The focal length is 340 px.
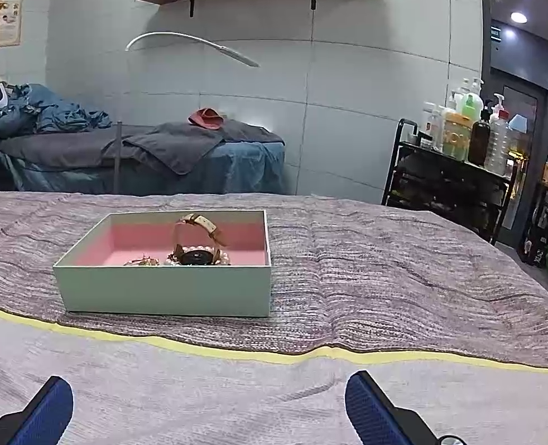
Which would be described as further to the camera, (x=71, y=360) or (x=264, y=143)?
(x=264, y=143)

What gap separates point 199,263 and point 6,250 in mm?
283

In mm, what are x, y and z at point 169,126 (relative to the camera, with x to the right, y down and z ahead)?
(-341, -336, 1098)

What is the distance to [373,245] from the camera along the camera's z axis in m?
0.424

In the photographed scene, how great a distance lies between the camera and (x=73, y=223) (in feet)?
1.554

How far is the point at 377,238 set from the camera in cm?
45.3

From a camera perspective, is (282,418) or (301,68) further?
(301,68)

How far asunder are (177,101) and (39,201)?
133.9 cm

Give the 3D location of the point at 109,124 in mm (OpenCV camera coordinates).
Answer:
(-932, -614, 1795)

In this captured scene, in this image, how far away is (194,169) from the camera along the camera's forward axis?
3.302ft

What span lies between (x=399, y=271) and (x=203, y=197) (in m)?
0.365

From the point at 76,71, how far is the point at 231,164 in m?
1.922

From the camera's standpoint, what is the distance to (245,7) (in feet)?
4.697

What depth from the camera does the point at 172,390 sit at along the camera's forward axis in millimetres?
197

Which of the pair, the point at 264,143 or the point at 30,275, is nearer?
the point at 30,275

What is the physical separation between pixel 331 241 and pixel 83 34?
98.74 inches

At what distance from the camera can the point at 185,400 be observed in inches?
7.43

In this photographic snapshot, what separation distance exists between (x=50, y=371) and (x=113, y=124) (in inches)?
84.28

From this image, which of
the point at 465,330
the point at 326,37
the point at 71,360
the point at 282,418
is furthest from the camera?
the point at 326,37

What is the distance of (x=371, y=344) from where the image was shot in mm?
247

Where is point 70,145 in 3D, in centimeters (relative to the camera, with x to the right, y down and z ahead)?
(-82.6, -35.8, 123.2)

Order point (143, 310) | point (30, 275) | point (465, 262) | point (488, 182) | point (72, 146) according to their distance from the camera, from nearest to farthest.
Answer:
1. point (143, 310)
2. point (30, 275)
3. point (465, 262)
4. point (488, 182)
5. point (72, 146)

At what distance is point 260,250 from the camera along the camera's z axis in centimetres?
41.0
